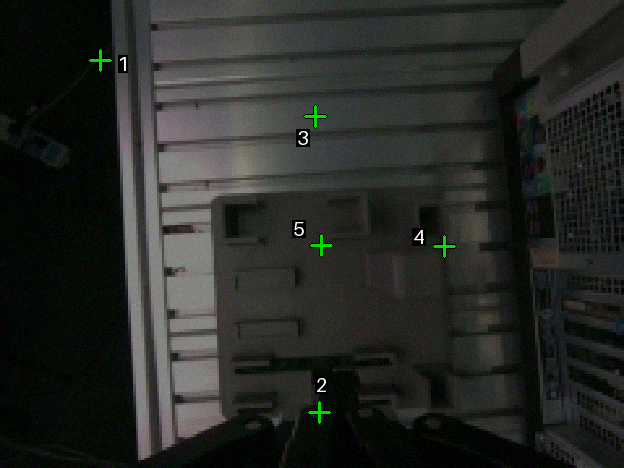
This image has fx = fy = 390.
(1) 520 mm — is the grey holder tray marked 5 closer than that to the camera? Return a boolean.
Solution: true
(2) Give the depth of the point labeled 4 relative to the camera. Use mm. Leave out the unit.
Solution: 367
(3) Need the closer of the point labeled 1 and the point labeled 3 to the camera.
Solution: point labeled 3
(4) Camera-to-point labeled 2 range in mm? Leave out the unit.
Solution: 113
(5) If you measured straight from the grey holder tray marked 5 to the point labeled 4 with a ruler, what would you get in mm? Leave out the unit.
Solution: 117
